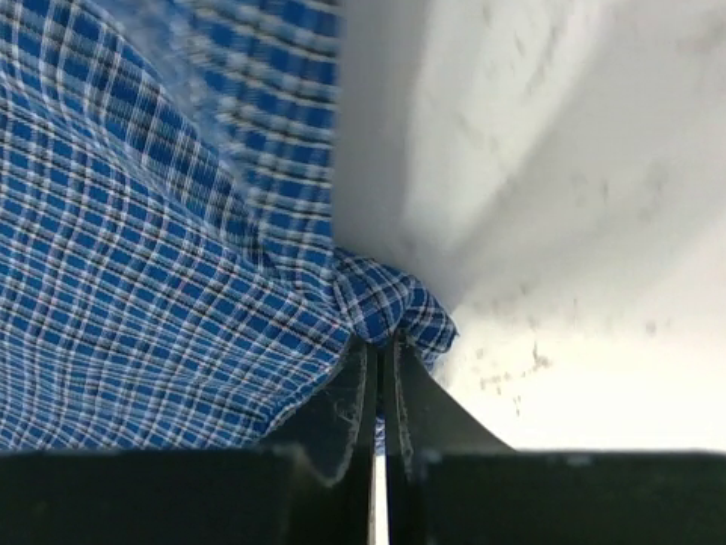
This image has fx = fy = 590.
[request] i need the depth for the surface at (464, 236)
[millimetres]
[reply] 139
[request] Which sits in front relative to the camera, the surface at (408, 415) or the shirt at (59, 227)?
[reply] surface at (408, 415)
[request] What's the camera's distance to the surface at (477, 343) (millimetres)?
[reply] 164
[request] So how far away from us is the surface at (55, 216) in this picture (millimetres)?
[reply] 153
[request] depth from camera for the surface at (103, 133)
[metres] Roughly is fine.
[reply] 0.13
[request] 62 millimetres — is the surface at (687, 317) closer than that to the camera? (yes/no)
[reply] No.
